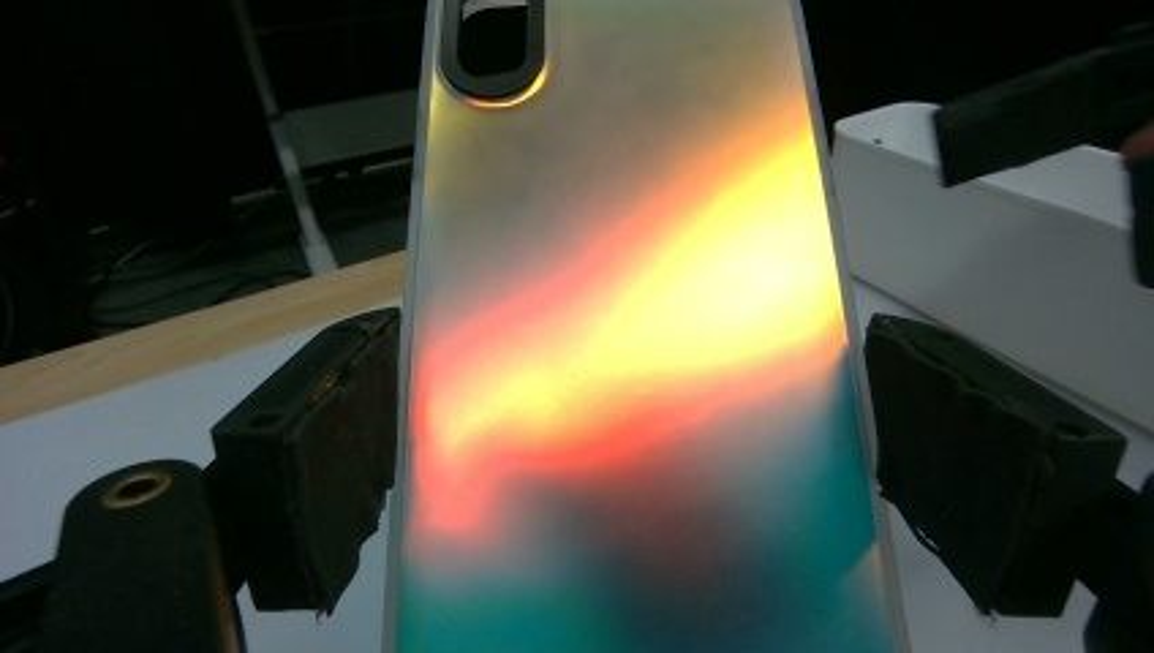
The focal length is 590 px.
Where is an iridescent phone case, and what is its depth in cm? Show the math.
Position in the image: (635, 507)
Edge pixels: (406, 326), (847, 326)
Apparent size = 847 − 406 = 441 px
Physical size ≈ 6.3 cm
Distance from the camera = focal length × physical size ÷ apparent size = 590 × 6.3 ÷ 441 = 8.4 cm
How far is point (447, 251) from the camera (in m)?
0.087
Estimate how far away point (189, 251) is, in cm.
171.5
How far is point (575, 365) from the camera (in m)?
0.084
